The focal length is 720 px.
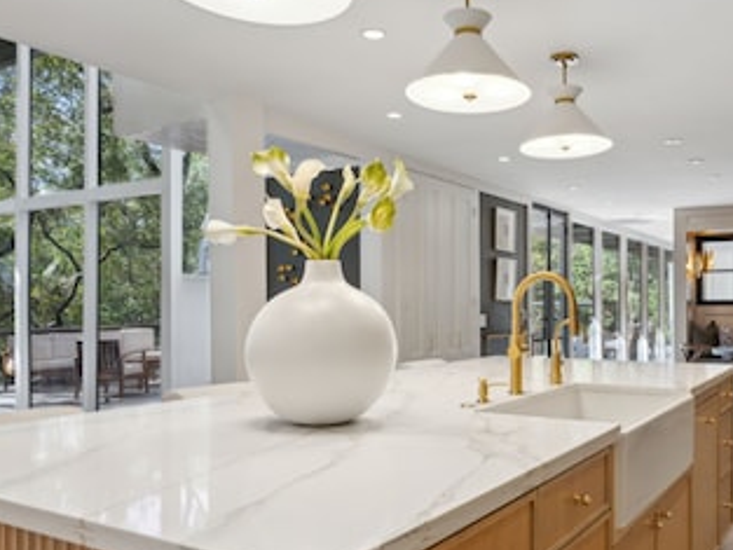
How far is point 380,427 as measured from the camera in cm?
170

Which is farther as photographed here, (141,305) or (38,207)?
(38,207)

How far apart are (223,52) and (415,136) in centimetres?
195

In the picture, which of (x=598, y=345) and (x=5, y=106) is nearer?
(x=5, y=106)

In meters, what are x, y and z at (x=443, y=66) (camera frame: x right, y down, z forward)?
(0.28, -0.70, 2.49)

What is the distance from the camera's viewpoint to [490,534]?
44.3 inches

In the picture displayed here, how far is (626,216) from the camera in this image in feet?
32.6

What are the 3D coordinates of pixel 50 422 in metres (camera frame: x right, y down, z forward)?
(-0.76, 0.37, 1.95)

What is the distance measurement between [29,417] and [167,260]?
3541 millimetres

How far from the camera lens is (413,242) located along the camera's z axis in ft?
20.3

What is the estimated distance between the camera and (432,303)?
20.9ft

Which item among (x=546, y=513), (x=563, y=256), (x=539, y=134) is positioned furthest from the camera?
(x=563, y=256)

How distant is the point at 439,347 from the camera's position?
6.48 metres

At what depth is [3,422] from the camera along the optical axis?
2.29 metres

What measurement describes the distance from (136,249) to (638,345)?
8.31 meters

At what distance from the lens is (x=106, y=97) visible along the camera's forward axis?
23.3ft

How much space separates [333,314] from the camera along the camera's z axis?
64.0 inches

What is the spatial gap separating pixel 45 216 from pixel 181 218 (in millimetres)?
2080

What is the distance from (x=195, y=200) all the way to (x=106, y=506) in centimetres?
521

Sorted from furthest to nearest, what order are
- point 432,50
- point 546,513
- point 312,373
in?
point 432,50
point 312,373
point 546,513

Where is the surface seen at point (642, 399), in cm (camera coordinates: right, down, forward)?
(100, 45, 245)

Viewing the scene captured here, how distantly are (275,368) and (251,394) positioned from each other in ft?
3.02
